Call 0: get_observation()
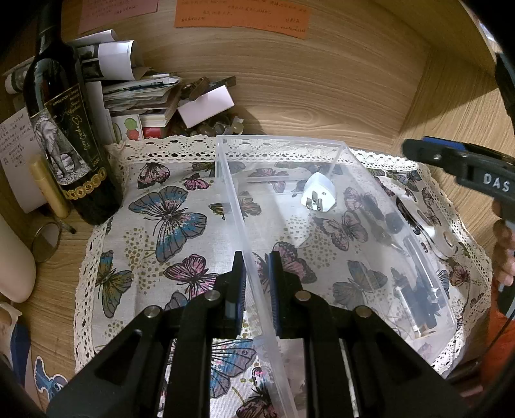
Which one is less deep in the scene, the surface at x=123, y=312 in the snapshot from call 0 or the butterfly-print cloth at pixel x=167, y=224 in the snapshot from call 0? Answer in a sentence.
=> In the depth comparison of the surface at x=123, y=312 in the snapshot from call 0 and the butterfly-print cloth at pixel x=167, y=224 in the snapshot from call 0, the closer one is the surface at x=123, y=312 in the snapshot from call 0.
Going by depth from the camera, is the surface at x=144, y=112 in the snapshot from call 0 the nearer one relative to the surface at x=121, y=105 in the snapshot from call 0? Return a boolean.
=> false
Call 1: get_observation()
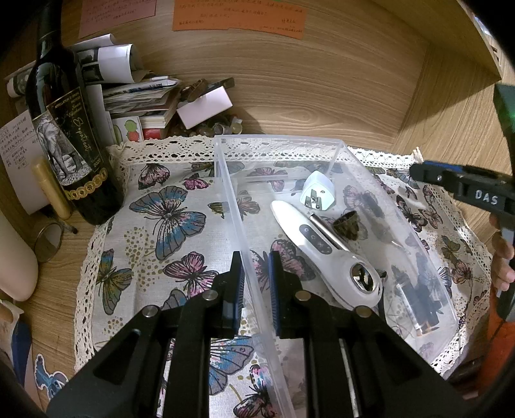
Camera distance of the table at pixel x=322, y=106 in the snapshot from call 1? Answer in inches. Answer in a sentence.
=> From where the picture was taken, the table at pixel x=322, y=106 in the snapshot from call 1 is about 13 in away.
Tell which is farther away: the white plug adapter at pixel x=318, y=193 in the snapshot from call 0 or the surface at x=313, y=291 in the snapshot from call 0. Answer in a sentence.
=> Of the pair the white plug adapter at pixel x=318, y=193 in the snapshot from call 0 and the surface at x=313, y=291 in the snapshot from call 0, the one farther out is the white plug adapter at pixel x=318, y=193 in the snapshot from call 0.
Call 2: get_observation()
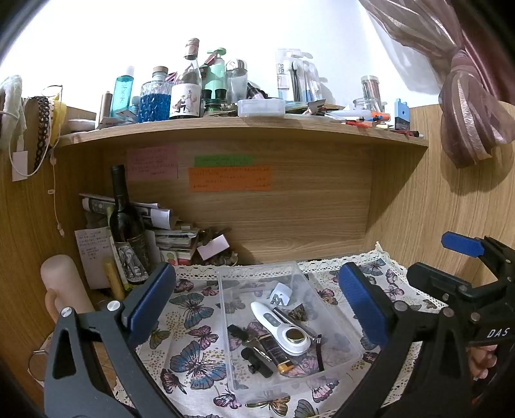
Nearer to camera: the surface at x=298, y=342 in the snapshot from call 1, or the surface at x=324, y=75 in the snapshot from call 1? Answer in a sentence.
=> Of the surface at x=298, y=342 in the snapshot from call 1 and the surface at x=324, y=75 in the snapshot from call 1, nearest the camera position is the surface at x=298, y=342 in the snapshot from call 1.
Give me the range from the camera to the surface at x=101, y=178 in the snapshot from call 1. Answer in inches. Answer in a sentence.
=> Measured from the camera, the surface at x=101, y=178 in the snapshot from call 1 is 7 in away.
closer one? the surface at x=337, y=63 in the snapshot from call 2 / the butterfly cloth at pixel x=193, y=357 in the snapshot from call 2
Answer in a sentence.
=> Of the surface at x=337, y=63 in the snapshot from call 2 and the butterfly cloth at pixel x=193, y=357 in the snapshot from call 2, the shallower in depth is the butterfly cloth at pixel x=193, y=357 in the snapshot from call 2.
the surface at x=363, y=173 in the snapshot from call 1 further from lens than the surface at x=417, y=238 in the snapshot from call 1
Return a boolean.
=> true
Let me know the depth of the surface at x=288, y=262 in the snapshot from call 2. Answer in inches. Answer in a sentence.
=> The camera is separated from the surface at x=288, y=262 in the snapshot from call 2 by 16 in.
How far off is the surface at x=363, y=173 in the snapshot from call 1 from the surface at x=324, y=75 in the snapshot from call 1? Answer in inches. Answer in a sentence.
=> A straight line from the surface at x=324, y=75 in the snapshot from call 1 to the surface at x=363, y=173 in the snapshot from call 1 would be 9 in long.
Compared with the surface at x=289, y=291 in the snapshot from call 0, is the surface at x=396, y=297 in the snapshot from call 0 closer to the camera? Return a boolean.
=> false
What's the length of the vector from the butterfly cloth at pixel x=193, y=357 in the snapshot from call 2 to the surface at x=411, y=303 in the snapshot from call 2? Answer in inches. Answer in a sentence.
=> The vector from the butterfly cloth at pixel x=193, y=357 in the snapshot from call 2 to the surface at x=411, y=303 in the snapshot from call 2 has a length of 18 in.
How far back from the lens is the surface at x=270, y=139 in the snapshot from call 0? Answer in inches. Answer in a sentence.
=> By my estimate, the surface at x=270, y=139 in the snapshot from call 0 is 8 in from the camera.
